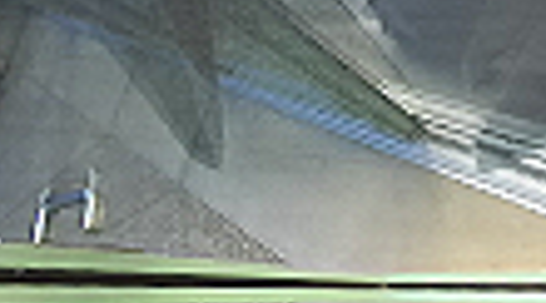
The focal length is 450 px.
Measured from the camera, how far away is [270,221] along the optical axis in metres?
1.382

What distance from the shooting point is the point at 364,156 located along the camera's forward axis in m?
1.291

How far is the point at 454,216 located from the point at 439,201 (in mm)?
66

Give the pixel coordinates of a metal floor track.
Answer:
(528, 181)

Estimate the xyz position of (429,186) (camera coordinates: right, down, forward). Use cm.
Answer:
(41.6, 9.3, 117.1)

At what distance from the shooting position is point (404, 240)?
1169mm

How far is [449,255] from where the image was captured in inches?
42.83

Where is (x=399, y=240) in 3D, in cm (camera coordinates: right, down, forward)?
(33.7, 23.8, 117.5)

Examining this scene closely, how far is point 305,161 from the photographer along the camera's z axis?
1366 mm

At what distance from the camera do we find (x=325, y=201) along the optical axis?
1.311 m

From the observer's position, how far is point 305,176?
1356 mm

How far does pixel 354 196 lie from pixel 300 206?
0.565 ft

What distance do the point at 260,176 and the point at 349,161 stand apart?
10.98 inches

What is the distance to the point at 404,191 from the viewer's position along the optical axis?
1.206 metres
